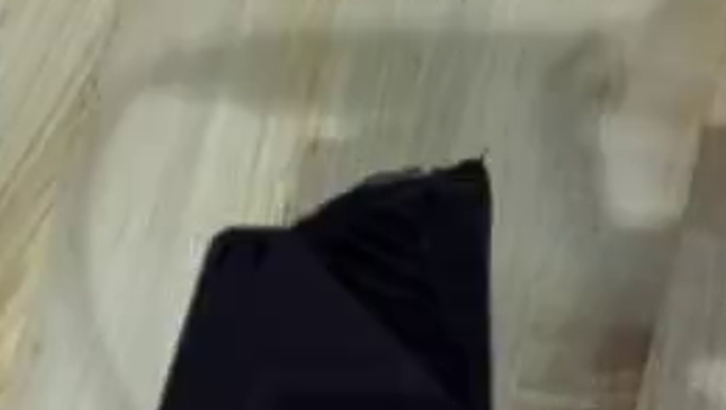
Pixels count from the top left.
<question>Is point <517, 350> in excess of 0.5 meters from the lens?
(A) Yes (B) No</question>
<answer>(B) No</answer>
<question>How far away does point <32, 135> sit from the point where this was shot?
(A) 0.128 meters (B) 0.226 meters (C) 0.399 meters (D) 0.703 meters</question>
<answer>(C) 0.399 meters</answer>
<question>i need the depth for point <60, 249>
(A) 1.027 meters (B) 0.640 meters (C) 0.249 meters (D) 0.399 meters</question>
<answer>(D) 0.399 meters</answer>
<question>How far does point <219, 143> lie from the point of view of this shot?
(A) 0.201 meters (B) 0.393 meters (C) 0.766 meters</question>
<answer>(B) 0.393 meters</answer>
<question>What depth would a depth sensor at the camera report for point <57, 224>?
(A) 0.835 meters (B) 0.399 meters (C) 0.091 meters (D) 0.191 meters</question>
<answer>(B) 0.399 meters</answer>
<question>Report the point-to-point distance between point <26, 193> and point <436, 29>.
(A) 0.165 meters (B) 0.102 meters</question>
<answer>(A) 0.165 meters</answer>
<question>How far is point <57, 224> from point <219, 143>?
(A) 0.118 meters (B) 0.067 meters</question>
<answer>(B) 0.067 meters</answer>
